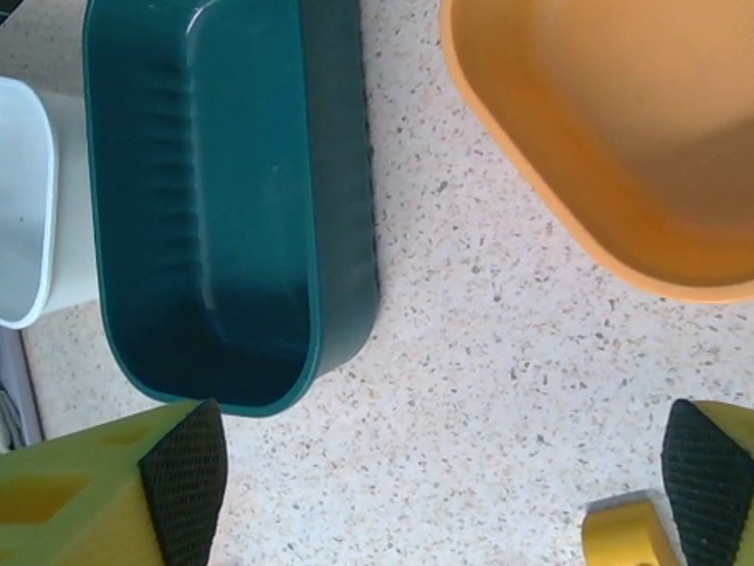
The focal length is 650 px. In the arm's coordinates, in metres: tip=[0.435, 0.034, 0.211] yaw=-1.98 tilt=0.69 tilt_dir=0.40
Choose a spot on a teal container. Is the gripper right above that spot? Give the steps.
Teal container: at (217, 153)
Spot straight below the gripper: (654, 295)
Offset right in the image: about -0.278 m
Offset up in the image: about 0.059 m
Image right, in the arm's axes = (cos(yaw), sin(yaw)) = (cos(-1.98), sin(-1.98)) = (-0.398, -0.917)
Image up, in the arm's axes = (-sin(yaw), cos(yaw)) = (0.917, -0.398)
Move = offset right * image right + offset up * image up = -0.278 * (-0.398, -0.917) + 0.059 * (0.917, -0.398) = (0.165, 0.231) m
Target = tip + move = (0.435, 0.034) + (0.165, 0.231) = (0.600, 0.265) m
Distance to move = sqrt(0.165^2 + 0.231^2) = 0.284 m
Lined up (within 0.02 m)? 0.284 >= 0.02, so no
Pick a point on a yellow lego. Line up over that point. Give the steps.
Yellow lego: at (630, 546)
Spot straight below the gripper: (654, 295)
Offset right in the image: about -0.022 m
Offset up in the image: about -0.113 m
Image right, in the arm's axes = (cos(yaw), sin(yaw)) = (cos(-1.98), sin(-1.98)) = (-0.398, -0.917)
Image up, in the arm's axes = (-sin(yaw), cos(yaw)) = (0.917, -0.398)
Move = offset right * image right + offset up * image up = -0.022 * (-0.398, -0.917) + (-0.113) * (0.917, -0.398) = (-0.095, 0.065) m
Target = tip + move = (0.435, 0.034) + (-0.095, 0.065) = (0.340, 0.099) m
Distance to move = sqrt((-0.095)^2 + 0.065^2) = 0.115 m
Lined up to begin with (within 0.02 m)? 0.115 >= 0.02, so no
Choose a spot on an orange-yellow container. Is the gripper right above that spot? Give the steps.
Orange-yellow container: at (730, 37)
Spot straight below the gripper: (654, 295)
Offset right in the image: about 0.017 m
Offset up in the image: about 0.092 m
Image right, in the arm's axes = (cos(yaw), sin(yaw)) = (cos(-1.98), sin(-1.98)) = (-0.398, -0.917)
Image up, in the arm's axes = (-sin(yaw), cos(yaw)) = (0.917, -0.398)
Move = offset right * image right + offset up * image up = 0.017 * (-0.398, -0.917) + 0.092 * (0.917, -0.398) = (0.078, -0.052) m
Target = tip + move = (0.435, 0.034) + (0.078, -0.052) = (0.513, -0.018) m
Distance to move = sqrt(0.078^2 + (-0.052)^2) = 0.094 m
Lined up (within 0.02 m)? 0.094 >= 0.02, so no
